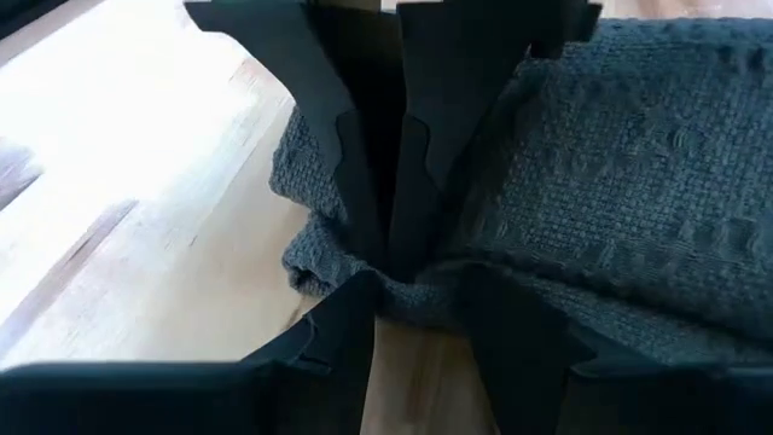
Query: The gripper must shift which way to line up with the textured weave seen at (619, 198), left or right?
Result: Hmm, right.
